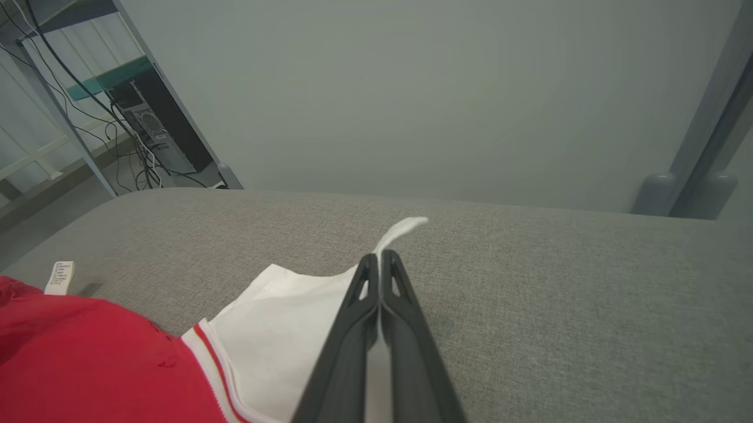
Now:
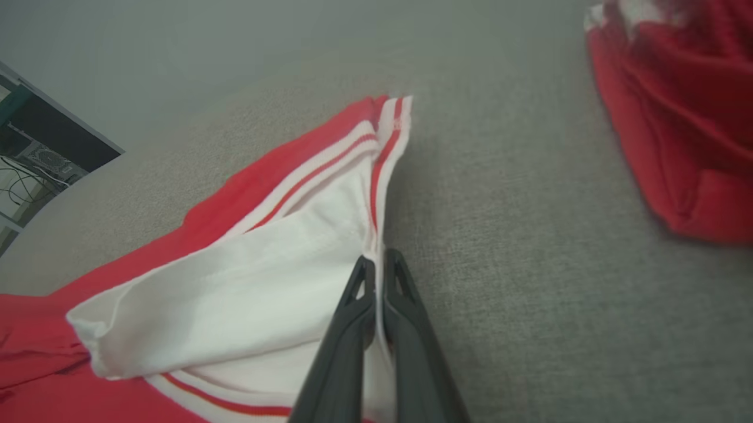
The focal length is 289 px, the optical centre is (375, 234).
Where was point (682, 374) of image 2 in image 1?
out of view
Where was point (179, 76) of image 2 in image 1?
[293, 117]
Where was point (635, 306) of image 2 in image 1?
out of view
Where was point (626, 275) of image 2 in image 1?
out of view
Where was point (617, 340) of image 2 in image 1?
out of view
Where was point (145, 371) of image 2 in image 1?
out of view
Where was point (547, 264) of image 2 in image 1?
out of view
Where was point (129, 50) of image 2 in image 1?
[257, 77]
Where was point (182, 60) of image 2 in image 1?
[303, 106]
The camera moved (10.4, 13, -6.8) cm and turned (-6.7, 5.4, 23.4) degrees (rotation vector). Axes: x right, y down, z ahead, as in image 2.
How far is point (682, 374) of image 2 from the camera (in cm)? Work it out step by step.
Match in image 1: out of view, so can't triangulate
Estimated depth ≈ 8.0 cm
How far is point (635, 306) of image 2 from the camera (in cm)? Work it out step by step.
Match in image 1: out of view, so can't triangulate
Estimated depth ≈ 9.2 cm
